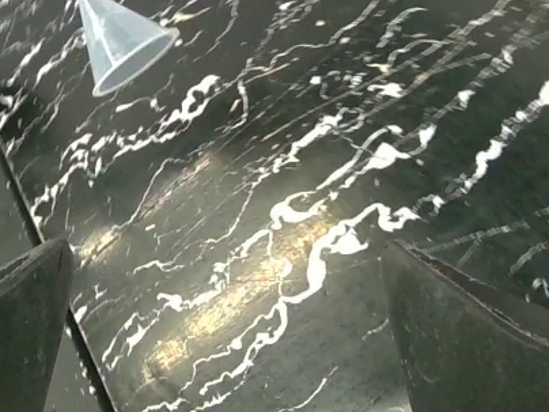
Where along the depth axis is the surface at column 435, row 407, counting from the camera?

11.6 centimeters

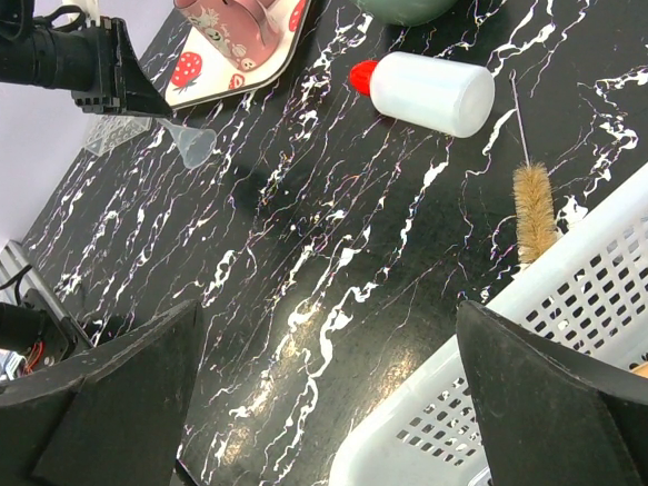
Where along the depth axis is the surface at column 409, row 127, counting from the camera?

43.2 centimeters

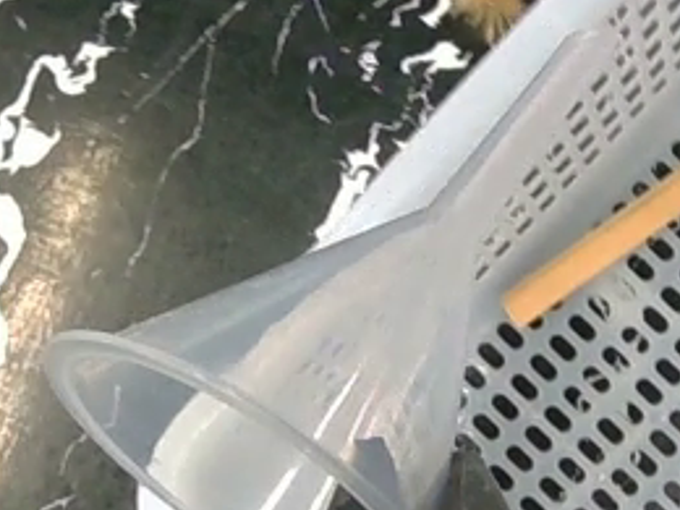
Where along the depth axis is the surface at column 547, row 448, counting from the camera?

34.6 centimeters

